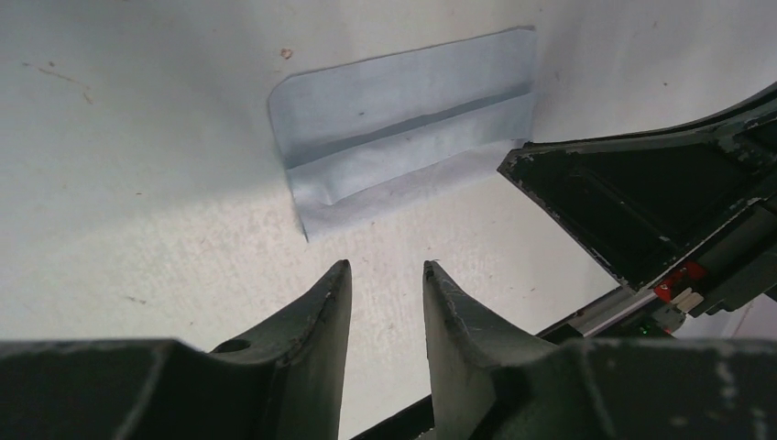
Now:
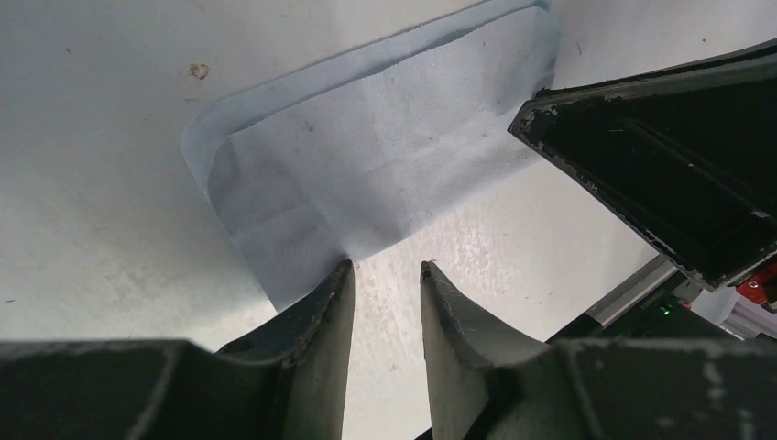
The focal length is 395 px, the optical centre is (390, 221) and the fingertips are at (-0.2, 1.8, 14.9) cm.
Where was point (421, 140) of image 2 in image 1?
[435, 141]
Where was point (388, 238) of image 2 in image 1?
[398, 202]
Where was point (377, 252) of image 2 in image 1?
[388, 212]
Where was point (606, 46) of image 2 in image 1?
[580, 78]
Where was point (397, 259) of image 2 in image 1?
[403, 223]
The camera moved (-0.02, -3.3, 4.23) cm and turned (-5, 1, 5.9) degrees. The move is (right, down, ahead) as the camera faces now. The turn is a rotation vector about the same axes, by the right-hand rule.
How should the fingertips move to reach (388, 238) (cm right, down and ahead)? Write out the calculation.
In image 1: (398, 202)
Lens distortion: small
With the camera's turn undone = (398, 202) rotated by (5, -1, -5.9) degrees = (387, 167)
Shift in y = 167 - 238 = -71 px
Pixels from centre = 167 - 221 = -54 px
Depth = (focal length * move down - pixels from centre * move ahead) / shift = (395 * (-3.3) - (-54) * 4.23) / (-71) = (-1303.5 - (-228.42)) / (-71) = -1075.08 / (-71) = 15.1 cm
Right of the camera = (x - centre x) * depth / focal length = (388 - 390) * 15.1 / 395 = -0.1 cm
Down from the camera = (y - centre y) * depth / focal length = (238 - 221) * 15.1 / 395 = 0.6 cm
Offset = (right, down, depth) - fingertips = (-0.1, 0.6, 15.1) - (-0.2, 1.8, 14.9) = (0.1, -1.2, 0.2) cm
Between the fingers? maybe
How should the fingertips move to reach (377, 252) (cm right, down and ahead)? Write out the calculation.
In image 1: (388, 212)
Lens distortion: small
With the camera's turn undone = (388, 212) rotated by (5, -1, -5.9) degrees = (378, 178)
Shift in y = 178 - 252 = -74 px
Pixels from centre = 178 - 221 = -43 px
Depth = (focal length * move down - pixels from centre * move ahead) / shift = (395 * (-3.3) - (-43) * 4.23) / (-74) = (-1303.5 - (-181.89)) / (-74) = -1121.61 / (-74) = 15.2 cm
Right of the camera = (x - centre x) * depth / focal length = (377 - 390) * 15.2 / 395 = -0.5 cm
Down from the camera = (y - centre y) * depth / focal length = (252 - 221) * 15.2 / 395 = 1.2 cm
Offset = (right, down, depth) - fingertips = (-0.5, 1.2, 15.2) - (-0.2, 1.8, 14.9) = (-0.3, -0.6, 0.3) cm
Between the fingers? maybe
